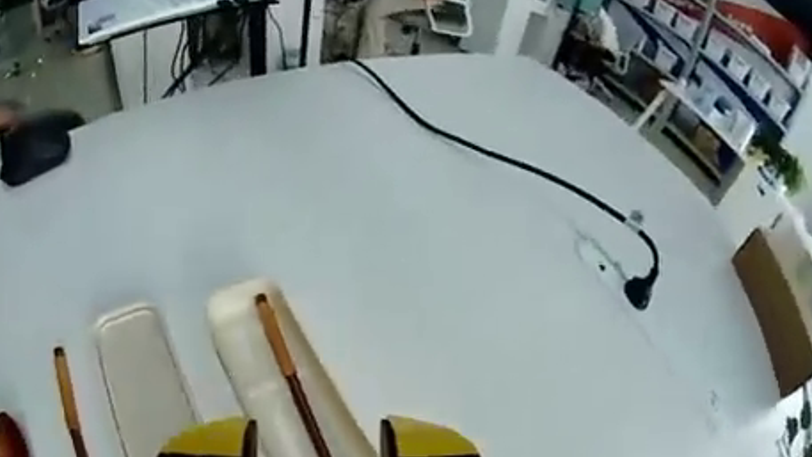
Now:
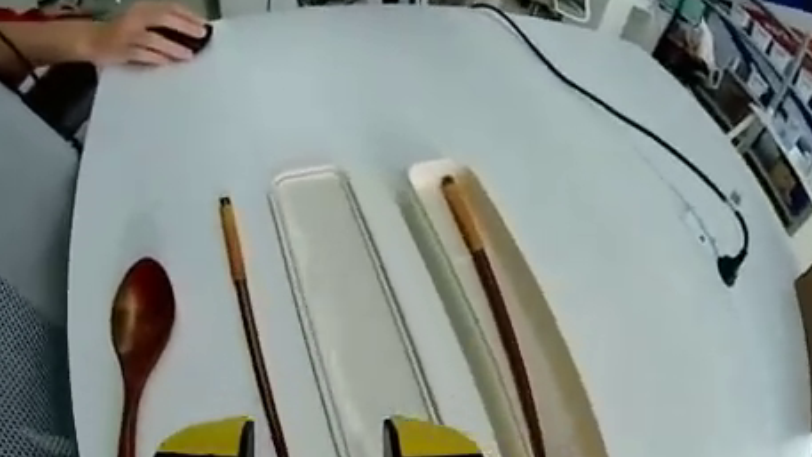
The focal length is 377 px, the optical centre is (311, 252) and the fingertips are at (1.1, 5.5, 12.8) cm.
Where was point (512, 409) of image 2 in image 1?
out of view
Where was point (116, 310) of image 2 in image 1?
out of view
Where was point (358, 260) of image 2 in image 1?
[173, 397]
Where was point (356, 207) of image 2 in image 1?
[169, 342]
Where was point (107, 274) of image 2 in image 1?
out of view
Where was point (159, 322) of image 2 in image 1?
out of view
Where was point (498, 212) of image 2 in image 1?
[302, 330]
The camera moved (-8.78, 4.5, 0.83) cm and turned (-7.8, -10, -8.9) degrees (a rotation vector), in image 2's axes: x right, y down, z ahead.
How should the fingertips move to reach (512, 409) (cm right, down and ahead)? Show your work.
Same point in image 1: out of view, so can't triangulate
Estimated depth ~ 16.7 cm
Right of the camera ~ 10.7 cm
Down from the camera ~ 8.4 cm
Offset = (right, down, depth) - fingertips = (10.7, 8.4, 16.7) - (1.1, 5.5, 12.8) = (9.6, 2.9, 3.9) cm
Would the fingertips close on that exact spot? no
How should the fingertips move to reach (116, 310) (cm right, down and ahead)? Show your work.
Same point in image 1: out of view, so can't triangulate
Estimated depth ~ 19.2 cm
Right of the camera ~ -11.1 cm
Down from the camera ~ 3.3 cm
Offset = (right, down, depth) - fingertips = (-11.1, 3.3, 19.2) - (1.1, 5.5, 12.8) = (-12.2, -2.2, 6.4) cm
Would the fingertips close on that exact spot? no
